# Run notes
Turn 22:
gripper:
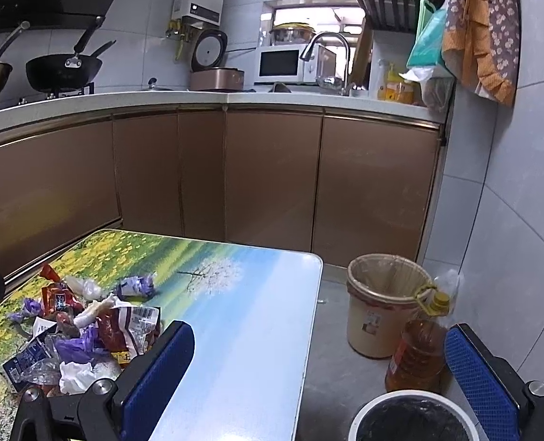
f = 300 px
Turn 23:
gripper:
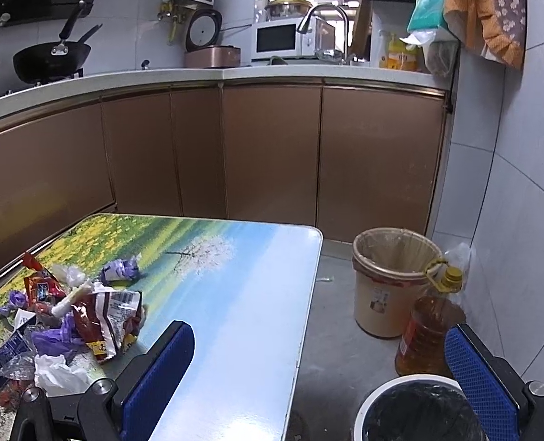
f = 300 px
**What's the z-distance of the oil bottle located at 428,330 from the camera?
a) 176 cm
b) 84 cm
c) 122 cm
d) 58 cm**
d) 58 cm

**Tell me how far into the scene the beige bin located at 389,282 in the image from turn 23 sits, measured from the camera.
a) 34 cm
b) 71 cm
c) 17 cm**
b) 71 cm

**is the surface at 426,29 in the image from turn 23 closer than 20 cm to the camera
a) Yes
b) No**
b) No

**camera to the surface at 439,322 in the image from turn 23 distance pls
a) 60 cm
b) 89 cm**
a) 60 cm

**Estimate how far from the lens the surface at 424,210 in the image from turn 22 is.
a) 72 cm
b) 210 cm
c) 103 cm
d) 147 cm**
c) 103 cm

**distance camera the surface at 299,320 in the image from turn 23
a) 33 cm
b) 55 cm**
a) 33 cm

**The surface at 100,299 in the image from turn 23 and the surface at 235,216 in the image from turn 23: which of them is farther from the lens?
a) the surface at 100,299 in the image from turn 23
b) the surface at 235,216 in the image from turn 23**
b) the surface at 235,216 in the image from turn 23

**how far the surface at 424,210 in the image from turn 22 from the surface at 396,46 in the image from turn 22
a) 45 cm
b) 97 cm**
b) 97 cm

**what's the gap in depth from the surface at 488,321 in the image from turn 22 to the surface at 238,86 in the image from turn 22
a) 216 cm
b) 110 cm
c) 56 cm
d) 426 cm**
b) 110 cm

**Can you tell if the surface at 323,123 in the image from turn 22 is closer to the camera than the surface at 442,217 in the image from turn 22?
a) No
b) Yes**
a) No

